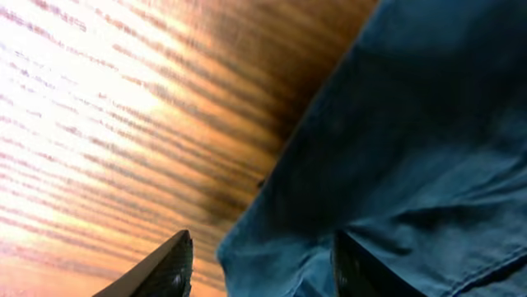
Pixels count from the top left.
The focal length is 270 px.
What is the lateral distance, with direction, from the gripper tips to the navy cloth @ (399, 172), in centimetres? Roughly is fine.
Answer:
right: 5
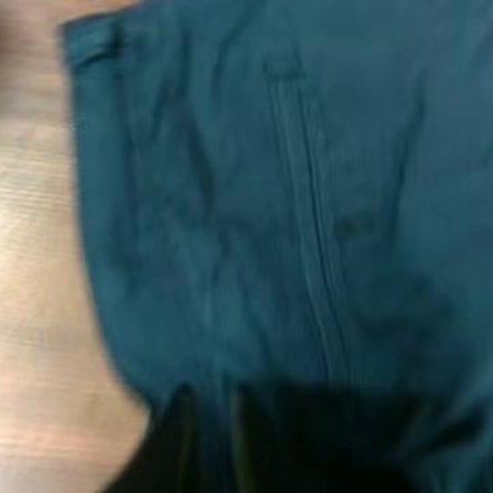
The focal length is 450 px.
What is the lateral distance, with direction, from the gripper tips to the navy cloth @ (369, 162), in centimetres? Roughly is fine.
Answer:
right: 7
